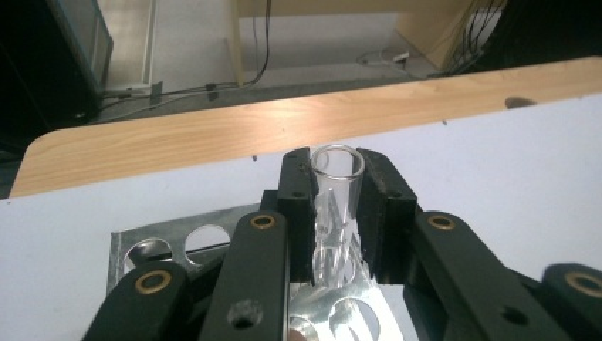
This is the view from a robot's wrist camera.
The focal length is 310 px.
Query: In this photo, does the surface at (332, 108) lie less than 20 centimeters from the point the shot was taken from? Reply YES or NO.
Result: NO
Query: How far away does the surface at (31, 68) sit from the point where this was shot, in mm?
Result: 1024 millimeters
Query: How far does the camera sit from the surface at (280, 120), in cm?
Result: 33.8 centimeters
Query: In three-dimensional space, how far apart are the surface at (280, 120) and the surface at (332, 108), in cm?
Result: 6.5 centimeters
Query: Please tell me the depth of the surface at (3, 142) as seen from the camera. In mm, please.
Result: 987 millimeters
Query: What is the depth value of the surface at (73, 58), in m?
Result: 1.065 meters
